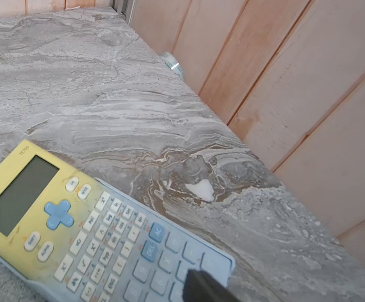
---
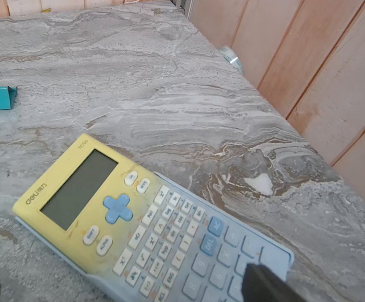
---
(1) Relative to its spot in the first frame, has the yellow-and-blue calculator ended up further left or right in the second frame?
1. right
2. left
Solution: 1
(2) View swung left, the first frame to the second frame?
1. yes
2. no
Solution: 1
